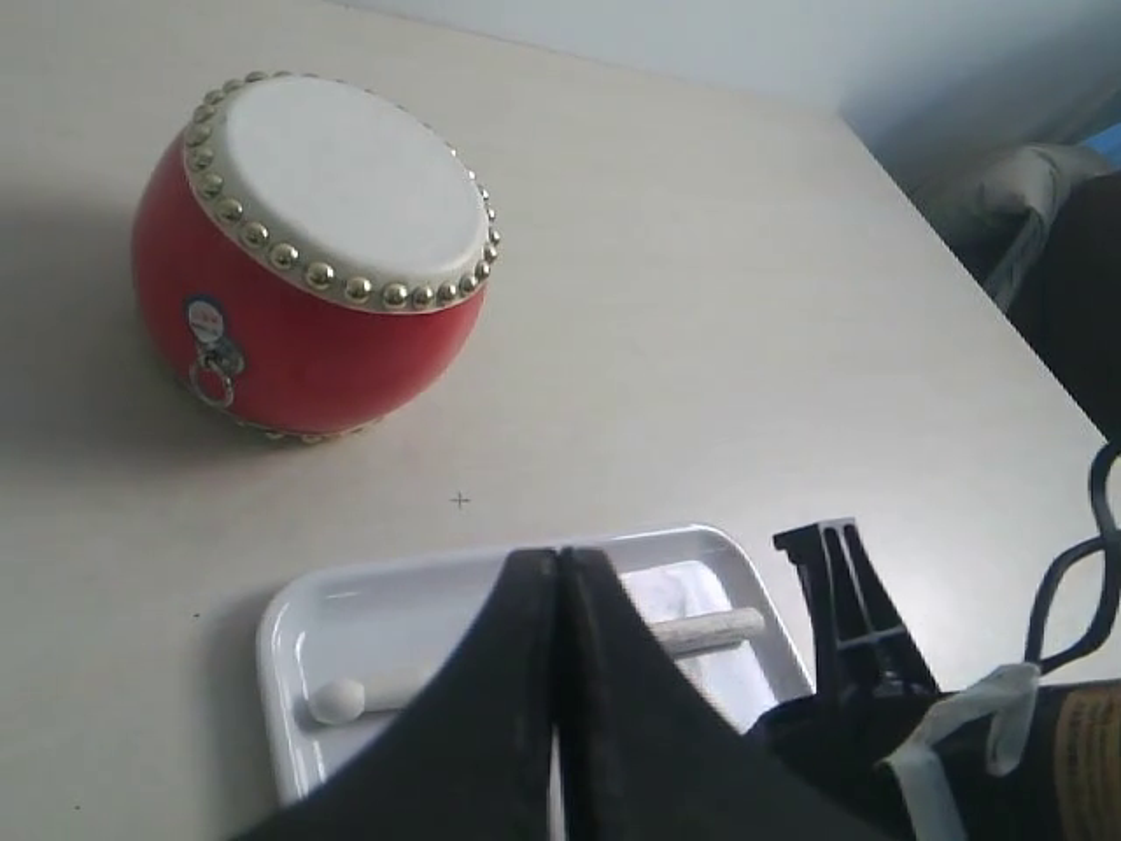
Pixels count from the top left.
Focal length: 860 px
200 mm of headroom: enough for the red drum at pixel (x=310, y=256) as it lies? yes
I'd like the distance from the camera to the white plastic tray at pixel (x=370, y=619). 338 mm
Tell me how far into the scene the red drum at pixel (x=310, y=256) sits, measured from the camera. 295 mm
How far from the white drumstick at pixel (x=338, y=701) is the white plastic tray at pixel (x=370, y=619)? 35 mm
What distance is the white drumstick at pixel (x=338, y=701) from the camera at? 312 mm
